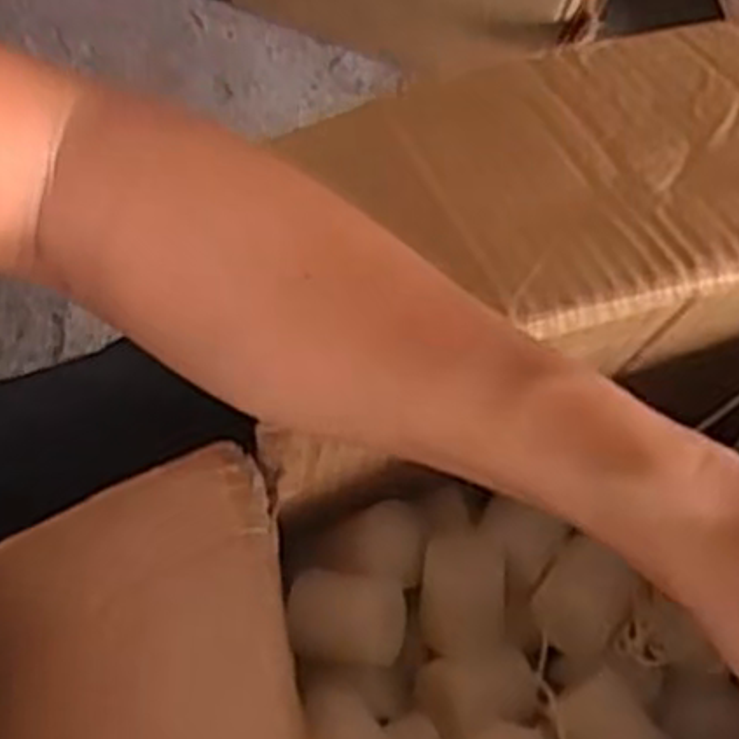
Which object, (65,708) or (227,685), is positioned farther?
(65,708)

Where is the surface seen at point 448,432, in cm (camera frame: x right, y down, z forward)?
(2.1, 1.7, 32.0)

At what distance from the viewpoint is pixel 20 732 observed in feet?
1.280

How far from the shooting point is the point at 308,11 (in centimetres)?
123.2

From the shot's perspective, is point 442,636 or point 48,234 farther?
point 442,636

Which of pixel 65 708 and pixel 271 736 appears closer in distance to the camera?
pixel 271 736

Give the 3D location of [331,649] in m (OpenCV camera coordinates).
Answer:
(-0.018, 0.120, 0.515)

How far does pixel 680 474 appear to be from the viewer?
0.968 ft

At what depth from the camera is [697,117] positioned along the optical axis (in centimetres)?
45.5

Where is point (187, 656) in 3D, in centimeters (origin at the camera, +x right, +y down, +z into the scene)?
(-5.6, 8.7, 35.7)

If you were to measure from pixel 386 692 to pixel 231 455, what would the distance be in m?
0.218

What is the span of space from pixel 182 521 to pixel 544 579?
22.3 centimetres

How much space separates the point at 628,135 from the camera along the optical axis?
446 millimetres

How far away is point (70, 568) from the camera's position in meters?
0.386

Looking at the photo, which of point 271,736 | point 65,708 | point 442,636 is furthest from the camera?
point 442,636

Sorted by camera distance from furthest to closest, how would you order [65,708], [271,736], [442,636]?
[442,636] → [65,708] → [271,736]

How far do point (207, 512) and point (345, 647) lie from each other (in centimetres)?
17.3

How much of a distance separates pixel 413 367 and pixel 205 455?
85mm

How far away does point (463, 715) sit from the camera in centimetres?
52.3

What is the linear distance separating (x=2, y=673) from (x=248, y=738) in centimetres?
11.0

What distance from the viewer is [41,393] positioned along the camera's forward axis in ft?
1.735

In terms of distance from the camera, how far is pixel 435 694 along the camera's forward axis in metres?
0.529

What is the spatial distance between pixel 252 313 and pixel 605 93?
0.213 meters
